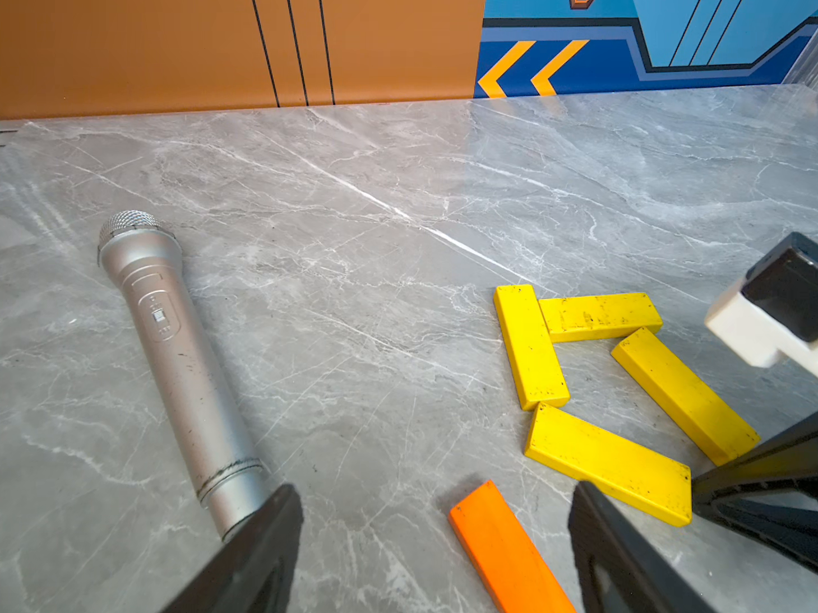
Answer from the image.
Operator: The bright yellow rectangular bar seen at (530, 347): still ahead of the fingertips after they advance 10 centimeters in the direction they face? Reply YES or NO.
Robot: YES
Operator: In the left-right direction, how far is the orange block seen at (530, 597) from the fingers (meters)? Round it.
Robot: Around 0.04 meters to the right.
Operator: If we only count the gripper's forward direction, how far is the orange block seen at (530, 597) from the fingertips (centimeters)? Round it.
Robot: The orange block seen at (530, 597) is 4 centimeters ahead.
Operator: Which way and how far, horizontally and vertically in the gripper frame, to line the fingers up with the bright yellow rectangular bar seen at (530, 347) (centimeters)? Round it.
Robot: The alignment correction needed for the bright yellow rectangular bar seen at (530, 347) in the gripper's frame is 6 centimeters to the right and 7 centimeters down.
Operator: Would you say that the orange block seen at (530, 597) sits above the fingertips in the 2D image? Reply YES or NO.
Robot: NO.
